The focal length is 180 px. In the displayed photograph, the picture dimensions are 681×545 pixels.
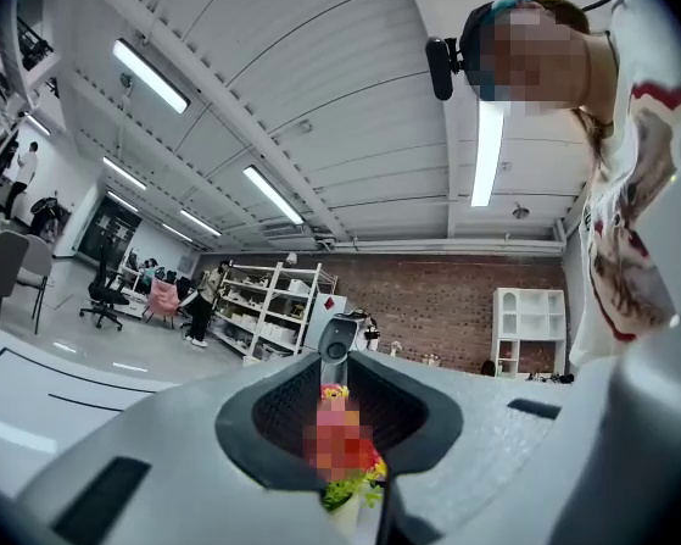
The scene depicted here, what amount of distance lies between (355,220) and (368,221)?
0.832 ft

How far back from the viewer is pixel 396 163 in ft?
6.59

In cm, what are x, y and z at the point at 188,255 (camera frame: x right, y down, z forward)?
(-504.0, -51.4, 500.6)

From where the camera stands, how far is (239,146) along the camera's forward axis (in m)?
2.11

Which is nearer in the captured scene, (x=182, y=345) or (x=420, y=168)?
(x=420, y=168)

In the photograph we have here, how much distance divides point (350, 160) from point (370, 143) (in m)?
0.38

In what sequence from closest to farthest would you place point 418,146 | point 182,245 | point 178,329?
point 418,146, point 178,329, point 182,245

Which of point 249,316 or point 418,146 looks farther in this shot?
point 249,316

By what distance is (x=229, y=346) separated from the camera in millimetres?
3692

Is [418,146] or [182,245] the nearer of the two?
[418,146]

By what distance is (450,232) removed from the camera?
2677mm

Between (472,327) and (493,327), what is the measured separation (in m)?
0.32

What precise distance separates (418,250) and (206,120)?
12.626ft

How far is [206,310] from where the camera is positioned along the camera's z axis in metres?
3.04

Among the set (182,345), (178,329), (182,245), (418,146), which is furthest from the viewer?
(182,245)

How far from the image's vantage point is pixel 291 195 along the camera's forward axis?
3.05 metres

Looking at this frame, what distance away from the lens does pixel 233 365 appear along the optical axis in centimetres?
279.4

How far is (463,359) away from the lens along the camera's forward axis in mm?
2308

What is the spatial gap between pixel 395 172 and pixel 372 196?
0.59 m

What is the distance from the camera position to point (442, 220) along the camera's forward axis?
8.942 ft

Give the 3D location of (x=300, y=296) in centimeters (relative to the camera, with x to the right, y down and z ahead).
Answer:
(-74.4, 45.9, 336.8)

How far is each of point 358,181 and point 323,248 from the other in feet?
6.13

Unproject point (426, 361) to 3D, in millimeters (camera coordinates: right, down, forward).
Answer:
(1272, 1313, 2464)
